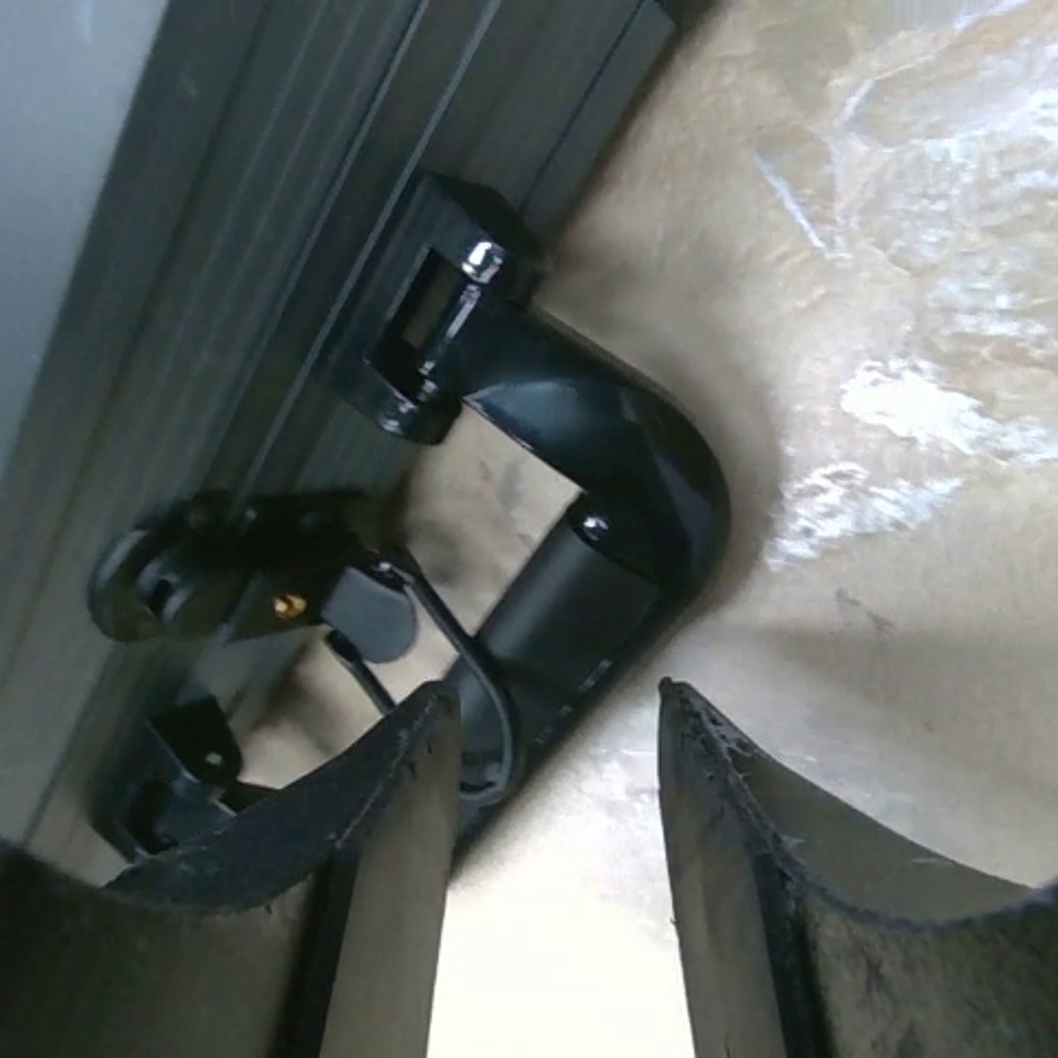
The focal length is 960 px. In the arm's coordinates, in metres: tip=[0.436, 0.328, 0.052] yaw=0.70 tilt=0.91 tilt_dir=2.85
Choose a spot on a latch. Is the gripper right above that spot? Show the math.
Latch: at (258, 567)
Where the gripper would land: (618, 688)
Offset right in the picture ≈ -0.049 m
Offset up in the picture ≈ 0.020 m
Picture right, in the arm's axes = (cos(yaw), sin(yaw)) = (cos(0.70), sin(0.70)) = (0.765, 0.644)
Picture up, in the arm's axes = (-sin(yaw), cos(yaw)) = (-0.644, 0.765)
Move = offset right × picture right + offset up × picture up = -0.049 × (0.765, 0.644) + 0.020 × (-0.644, 0.765) = (-0.050, -0.016) m
Target = tip + move = (0.436, 0.328) + (-0.050, -0.016) = (0.386, 0.312) m
Distance to move = √((-0.050)² + (-0.016)²) = 0.052 m
Lined up (within 0.02 m)? 0.052 ≥ 0.02, so no
